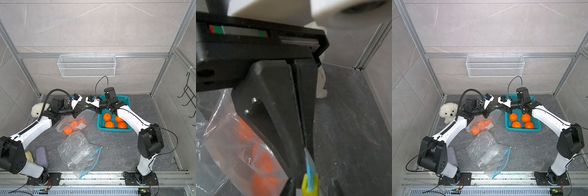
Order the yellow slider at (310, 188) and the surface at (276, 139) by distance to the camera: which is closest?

the yellow slider at (310, 188)

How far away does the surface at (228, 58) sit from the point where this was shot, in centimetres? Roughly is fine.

8 centimetres

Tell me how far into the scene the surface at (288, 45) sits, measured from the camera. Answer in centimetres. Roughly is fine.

10 centimetres

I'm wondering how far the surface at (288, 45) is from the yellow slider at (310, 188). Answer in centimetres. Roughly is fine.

8 centimetres

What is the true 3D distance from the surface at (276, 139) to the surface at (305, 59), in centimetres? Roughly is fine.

6 centimetres

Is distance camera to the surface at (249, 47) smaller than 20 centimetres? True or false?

true

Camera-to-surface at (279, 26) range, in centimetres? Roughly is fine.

10 centimetres

